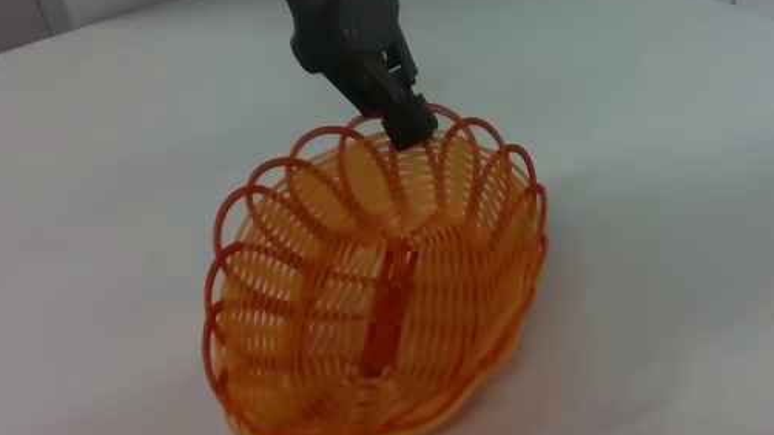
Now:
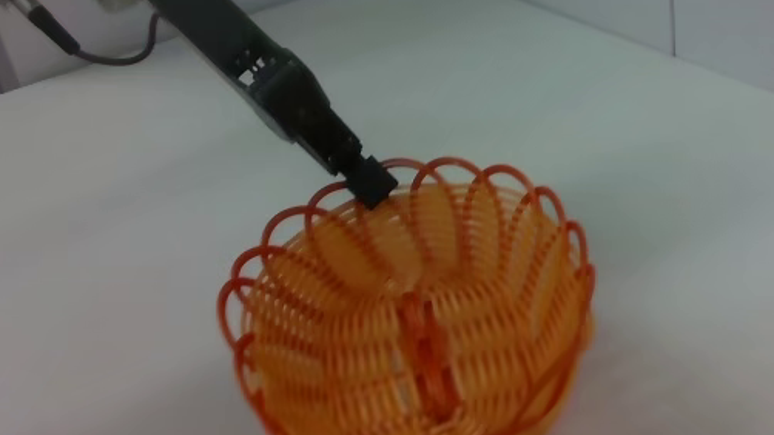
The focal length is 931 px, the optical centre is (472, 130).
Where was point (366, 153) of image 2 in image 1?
[416, 90]
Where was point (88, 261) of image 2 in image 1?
[147, 196]
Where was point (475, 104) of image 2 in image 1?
[527, 49]
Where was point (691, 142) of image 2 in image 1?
[749, 88]
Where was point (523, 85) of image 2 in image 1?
[575, 31]
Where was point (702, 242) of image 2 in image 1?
[761, 187]
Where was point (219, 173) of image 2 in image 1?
[272, 114]
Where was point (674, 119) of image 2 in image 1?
[731, 65]
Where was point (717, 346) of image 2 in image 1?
out of view
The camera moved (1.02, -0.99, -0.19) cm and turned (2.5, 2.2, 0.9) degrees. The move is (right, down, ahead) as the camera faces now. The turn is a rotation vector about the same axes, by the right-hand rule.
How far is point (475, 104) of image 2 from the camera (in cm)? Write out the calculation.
Same point in image 1: (527, 49)
Lens distortion: small
Corrected for the turn = (527, 49) rotated by (-2.5, -2.2, -0.9) degrees = (490, 89)
Parallax in x = 490 - 475 = 15 px
Pixels from centre = 490 - 472 = 18 px
Depth = (focal length × move right - pixels from centre × move ahead) / parallax = (931 × 1.02 - 18 × (-0.19)) / 15 = (949.62 - (-3.42)) / 15 = 953.04 / 15 = 63.5 cm
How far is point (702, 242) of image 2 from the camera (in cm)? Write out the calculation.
Same point in image 1: (761, 187)
Lens distortion: small
Corrected for the turn = (761, 187) rotated by (-2.5, -2.2, -0.9) degrees = (724, 223)
Parallax in x = 724 - 702 = 22 px
Pixels from centre = 724 - 472 = 252 px
Depth = (focal length × move right - pixels from centre × move ahead) / parallax = (931 × 1.02 - 252 × (-0.19)) / 22 = (949.62 - (-47.88)) / 22 = 997.5 / 22 = 45.3 cm
